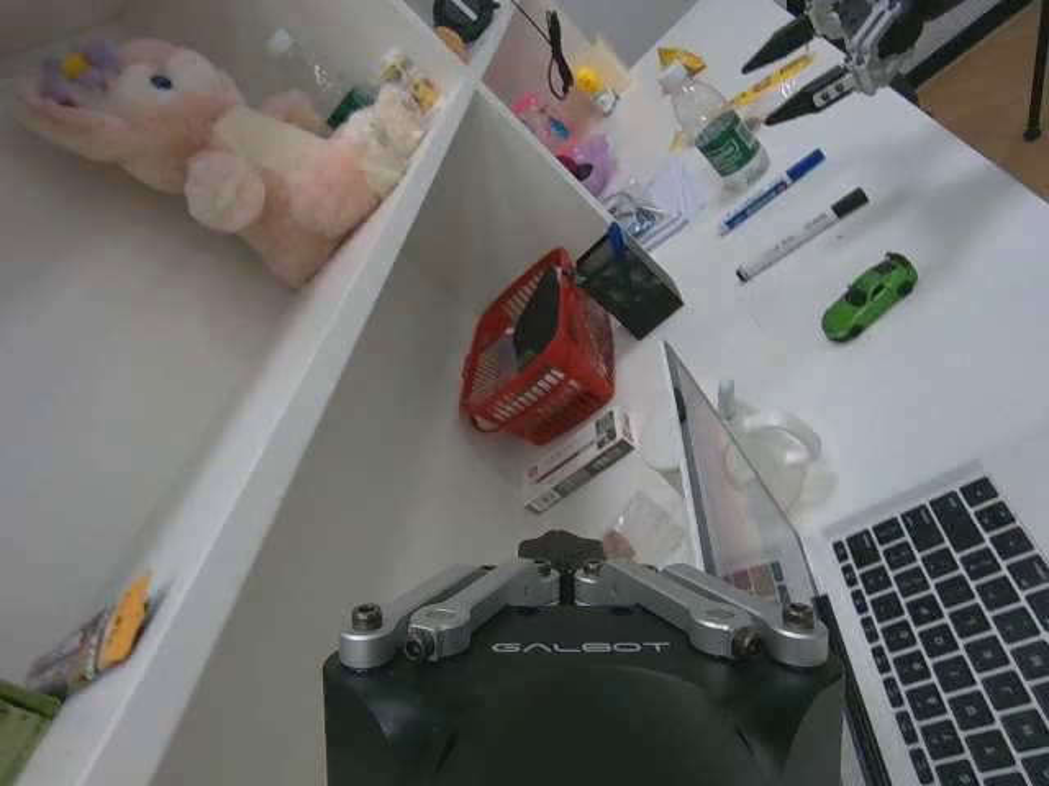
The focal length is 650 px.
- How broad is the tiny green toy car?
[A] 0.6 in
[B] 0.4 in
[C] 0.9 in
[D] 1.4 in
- [D] 1.4 in
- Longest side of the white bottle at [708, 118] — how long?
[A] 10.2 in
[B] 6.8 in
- [B] 6.8 in
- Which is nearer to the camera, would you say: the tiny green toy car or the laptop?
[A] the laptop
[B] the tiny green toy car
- [A] the laptop
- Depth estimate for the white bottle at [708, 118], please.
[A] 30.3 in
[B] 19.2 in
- [A] 30.3 in
